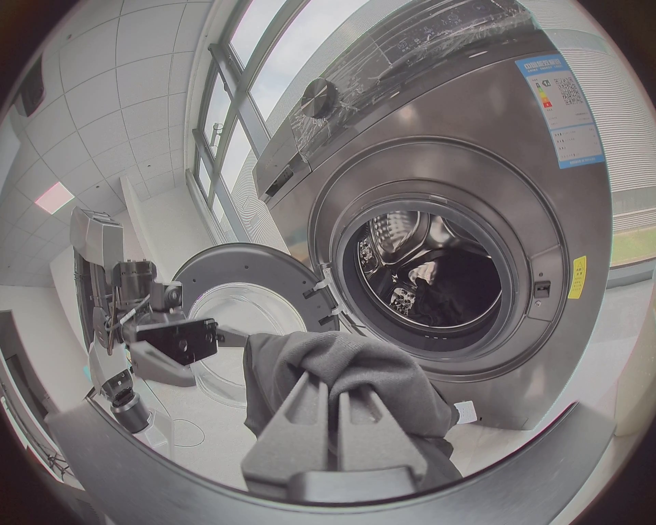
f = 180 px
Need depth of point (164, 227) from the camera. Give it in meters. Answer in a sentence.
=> Its depth is about 2.62 m.
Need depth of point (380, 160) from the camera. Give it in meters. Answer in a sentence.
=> Its depth is about 0.20 m.
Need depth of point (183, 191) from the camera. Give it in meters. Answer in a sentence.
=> Its depth is about 2.86 m.
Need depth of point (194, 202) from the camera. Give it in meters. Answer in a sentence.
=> Its depth is about 2.96 m.
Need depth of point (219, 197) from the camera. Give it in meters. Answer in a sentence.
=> Its depth is about 2.26 m.
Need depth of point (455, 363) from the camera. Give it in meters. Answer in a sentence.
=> Its depth is about 0.26 m.
